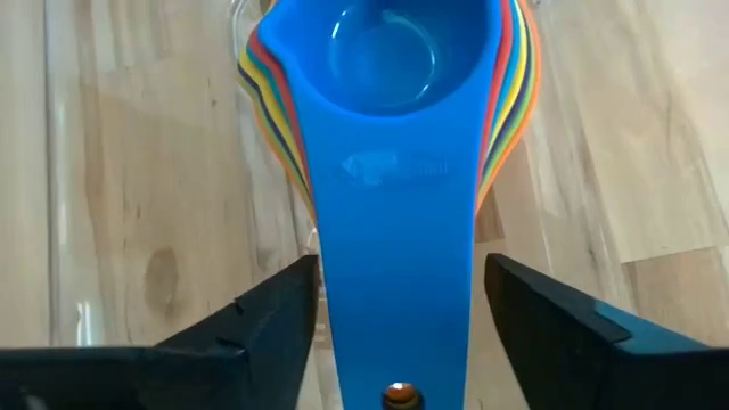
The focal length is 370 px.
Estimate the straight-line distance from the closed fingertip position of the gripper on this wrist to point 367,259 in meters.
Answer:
0.03

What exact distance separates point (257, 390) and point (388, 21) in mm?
90

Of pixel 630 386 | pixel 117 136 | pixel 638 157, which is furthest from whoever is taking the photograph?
pixel 117 136

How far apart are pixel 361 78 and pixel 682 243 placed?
14.7 cm

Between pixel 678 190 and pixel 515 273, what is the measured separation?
0.369ft

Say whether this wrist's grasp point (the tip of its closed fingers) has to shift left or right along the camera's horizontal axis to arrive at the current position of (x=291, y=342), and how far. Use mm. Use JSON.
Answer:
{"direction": "left", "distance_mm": 28}

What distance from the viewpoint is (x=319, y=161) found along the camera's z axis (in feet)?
0.28

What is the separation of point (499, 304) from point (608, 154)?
0.332ft

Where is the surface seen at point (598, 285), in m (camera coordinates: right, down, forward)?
(0.092, 0.032, 0.149)

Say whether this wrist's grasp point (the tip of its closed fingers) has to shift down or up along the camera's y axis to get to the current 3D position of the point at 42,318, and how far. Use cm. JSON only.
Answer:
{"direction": "down", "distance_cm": 3.3}

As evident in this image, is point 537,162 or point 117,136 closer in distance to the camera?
point 537,162

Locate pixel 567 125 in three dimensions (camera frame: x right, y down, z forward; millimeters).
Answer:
(84, -35, 158)

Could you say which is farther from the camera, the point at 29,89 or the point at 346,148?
the point at 29,89

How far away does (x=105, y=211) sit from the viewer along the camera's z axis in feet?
0.57

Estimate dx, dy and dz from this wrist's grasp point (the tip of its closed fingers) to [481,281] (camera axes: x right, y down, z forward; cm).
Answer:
(3.5, 1.3, 4.3)

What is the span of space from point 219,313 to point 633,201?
0.531 feet

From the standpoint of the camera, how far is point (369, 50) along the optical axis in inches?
3.79

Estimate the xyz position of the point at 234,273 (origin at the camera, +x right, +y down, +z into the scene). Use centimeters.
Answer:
(-6.1, 3.0, 16.4)

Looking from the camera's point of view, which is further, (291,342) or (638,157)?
(638,157)

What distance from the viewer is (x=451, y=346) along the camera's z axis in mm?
88

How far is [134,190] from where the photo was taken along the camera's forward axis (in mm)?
173

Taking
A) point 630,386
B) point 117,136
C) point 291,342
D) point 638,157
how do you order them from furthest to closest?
point 117,136 → point 638,157 → point 291,342 → point 630,386

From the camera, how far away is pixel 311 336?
3.76 inches

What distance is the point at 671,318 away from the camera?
14.5 cm

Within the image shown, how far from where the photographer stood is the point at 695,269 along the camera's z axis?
14.7cm

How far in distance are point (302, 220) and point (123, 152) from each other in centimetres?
9.5

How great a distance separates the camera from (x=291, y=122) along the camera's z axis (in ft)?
0.30
